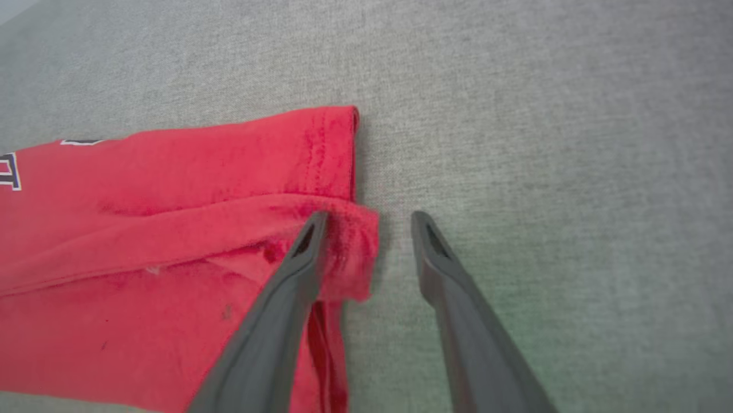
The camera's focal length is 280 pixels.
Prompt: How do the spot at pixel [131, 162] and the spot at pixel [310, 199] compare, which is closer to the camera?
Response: the spot at pixel [310, 199]

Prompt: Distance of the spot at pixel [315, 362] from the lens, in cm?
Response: 10.6 cm

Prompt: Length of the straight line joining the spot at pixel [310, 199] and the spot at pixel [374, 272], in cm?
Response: 3.9 cm

